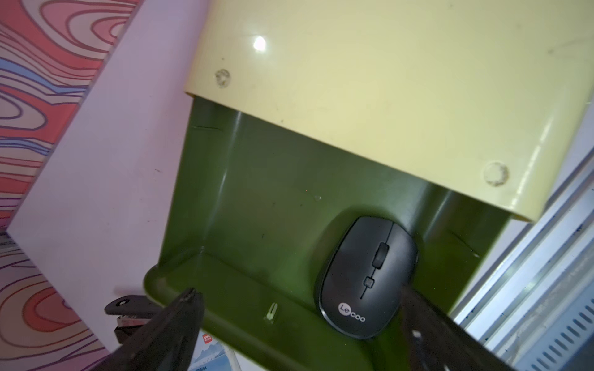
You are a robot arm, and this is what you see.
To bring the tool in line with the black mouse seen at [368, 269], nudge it right.
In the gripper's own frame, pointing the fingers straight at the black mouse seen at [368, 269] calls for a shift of 0.051m right and 0.032m down.
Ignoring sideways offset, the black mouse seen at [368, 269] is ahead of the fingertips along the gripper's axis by 0.044m.
